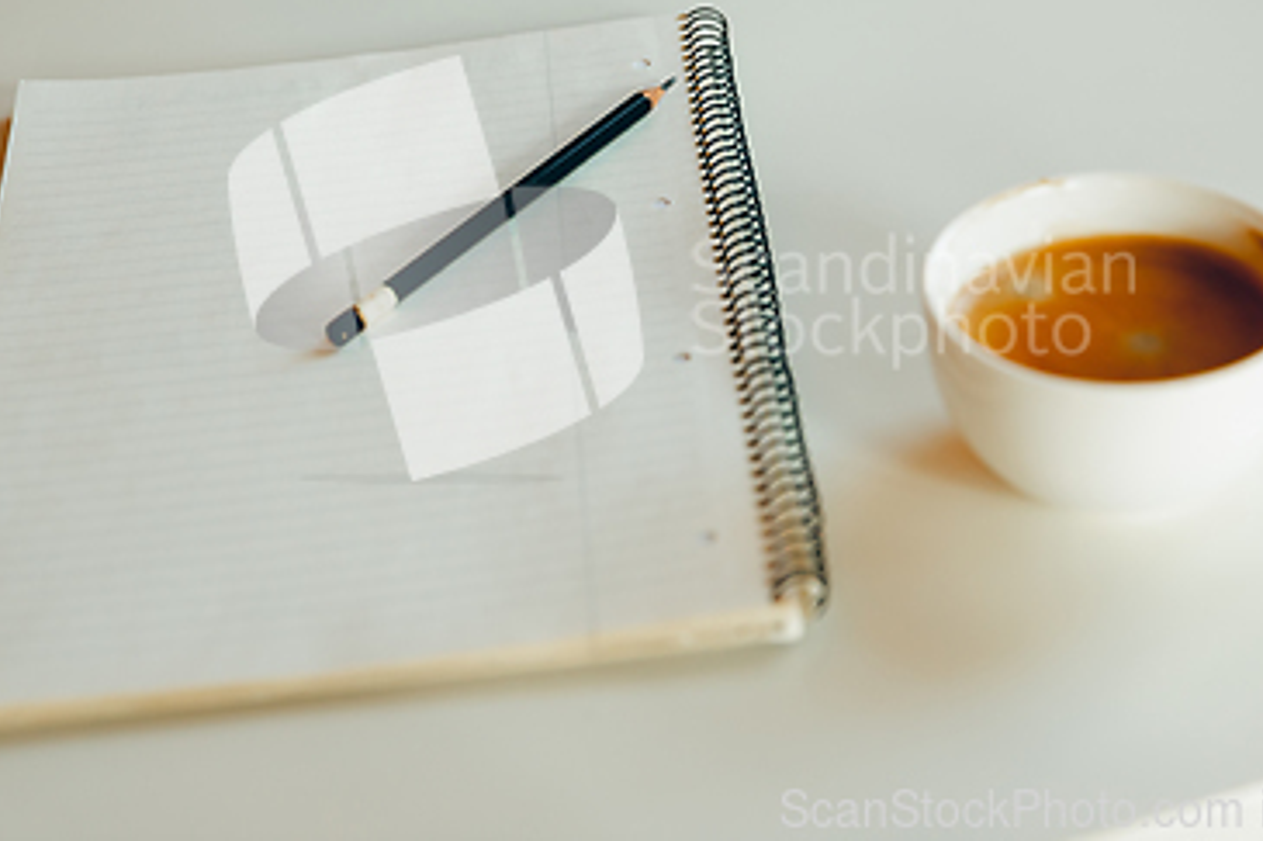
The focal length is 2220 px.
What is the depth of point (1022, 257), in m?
0.575
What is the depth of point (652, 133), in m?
0.684
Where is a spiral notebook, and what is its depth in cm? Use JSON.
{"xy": [371, 448], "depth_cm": 58.9}
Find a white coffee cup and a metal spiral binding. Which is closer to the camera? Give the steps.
White coffee cup: at (1143, 413), depth ≈ 52.0 cm
Metal spiral binding: at (756, 320), depth ≈ 61.1 cm
Comparison: 52.0 < 61.1
Answer: white coffee cup
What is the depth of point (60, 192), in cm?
68.6
